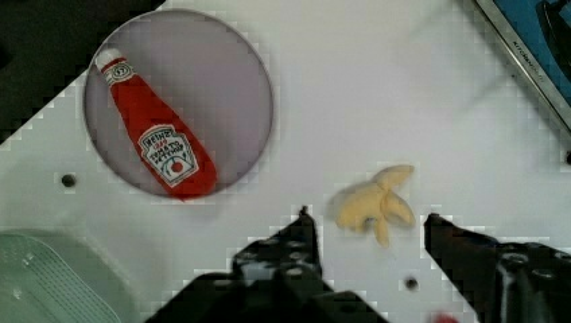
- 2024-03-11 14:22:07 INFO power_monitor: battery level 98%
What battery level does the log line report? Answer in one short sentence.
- The log line reports a battery level of 98%.
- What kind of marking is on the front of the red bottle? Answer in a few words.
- A white label with dark lettering
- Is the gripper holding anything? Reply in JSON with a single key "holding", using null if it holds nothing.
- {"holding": null}
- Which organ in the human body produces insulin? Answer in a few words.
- The pancreas
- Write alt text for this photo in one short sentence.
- A robot gripper above a white table with a ketchup bottle on a round plate and a small peeled toy banana.
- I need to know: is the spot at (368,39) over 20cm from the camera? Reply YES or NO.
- YES
